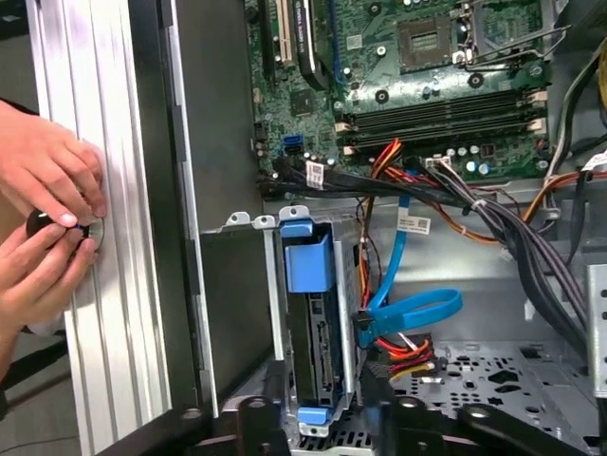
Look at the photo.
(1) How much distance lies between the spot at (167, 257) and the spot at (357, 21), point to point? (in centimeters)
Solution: approx 26.1 cm
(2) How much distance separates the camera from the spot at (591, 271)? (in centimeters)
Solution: Roughly 16.5 cm.
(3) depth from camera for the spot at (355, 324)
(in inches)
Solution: That's 6.7 in.
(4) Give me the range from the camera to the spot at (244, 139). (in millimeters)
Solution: The camera is 324 mm from the spot at (244, 139).
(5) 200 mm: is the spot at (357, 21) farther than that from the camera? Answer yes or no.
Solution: Yes
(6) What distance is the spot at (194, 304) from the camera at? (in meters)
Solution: Maybe 0.217 m.
